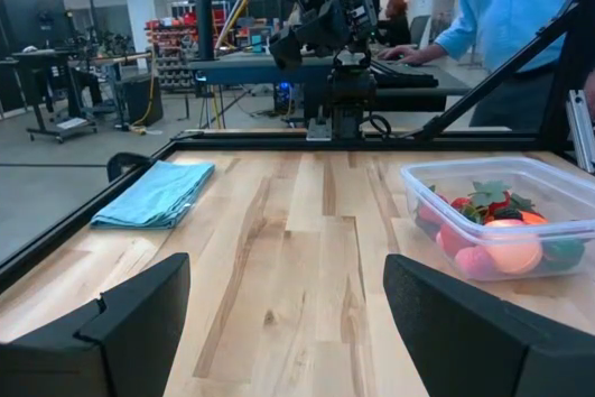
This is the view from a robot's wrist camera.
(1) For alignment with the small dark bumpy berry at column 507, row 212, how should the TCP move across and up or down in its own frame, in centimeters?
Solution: right by 28.6cm; down by 9.7cm
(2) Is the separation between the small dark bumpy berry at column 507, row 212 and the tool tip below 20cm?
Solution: no
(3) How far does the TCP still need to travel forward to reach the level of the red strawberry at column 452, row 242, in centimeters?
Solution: 25.5cm
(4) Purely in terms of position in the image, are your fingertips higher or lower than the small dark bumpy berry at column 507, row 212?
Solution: lower
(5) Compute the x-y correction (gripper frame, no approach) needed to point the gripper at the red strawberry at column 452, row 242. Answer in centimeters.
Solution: right by 20.0cm; down by 11.5cm
